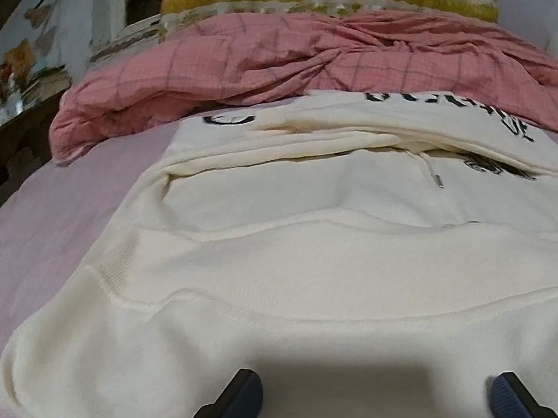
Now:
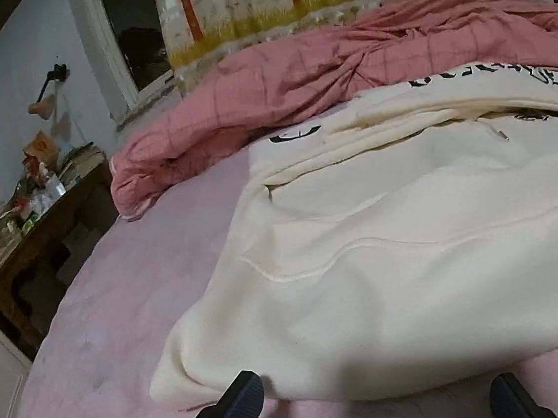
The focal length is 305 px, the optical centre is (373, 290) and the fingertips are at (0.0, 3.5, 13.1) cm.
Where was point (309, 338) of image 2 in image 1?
[110, 400]
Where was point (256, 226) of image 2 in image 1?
[131, 224]
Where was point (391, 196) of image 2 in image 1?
[265, 232]
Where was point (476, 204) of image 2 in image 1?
[354, 272]
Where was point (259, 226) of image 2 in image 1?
[133, 225]
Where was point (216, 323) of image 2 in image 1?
[44, 345]
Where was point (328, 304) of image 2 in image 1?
[140, 363]
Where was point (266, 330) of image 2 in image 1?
[75, 376]
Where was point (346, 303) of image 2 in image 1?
[156, 366]
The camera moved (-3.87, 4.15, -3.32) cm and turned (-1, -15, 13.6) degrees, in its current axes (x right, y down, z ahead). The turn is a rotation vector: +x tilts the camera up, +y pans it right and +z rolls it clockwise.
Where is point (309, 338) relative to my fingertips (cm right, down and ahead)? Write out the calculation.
In image 1: (110, 400)
Lens distortion: too large to triangulate
Depth ≈ 13.9 cm
Right of the camera = (x - centre x) × depth / focal length = (309 - 373) × 13.9 / 305 = -2.9 cm
Down from the camera = (y - centre y) × depth / focal length = (338 - 290) × 13.9 / 305 = 2.2 cm
From the fingertips = (right, down, depth) - fingertips = (-2.9, 2.2, 13.9) - (0.0, 3.5, 13.1) = (-2.9, -1.3, 0.8) cm
If I closed now, would that point be between the fingertips? maybe
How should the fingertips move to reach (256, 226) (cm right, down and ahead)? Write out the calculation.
In image 1: (131, 224)
Lens distortion: too large to triangulate
Depth ≈ 24.7 cm
Right of the camera ≈ -10.2 cm
Down from the camera ≈ -5.5 cm
From the fingertips = (right, down, depth) - fingertips = (-10.2, -5.5, 24.7) - (0.0, 3.5, 13.1) = (-10.2, -9.0, 11.6) cm
If I closed now, would that point be between the fingertips? no
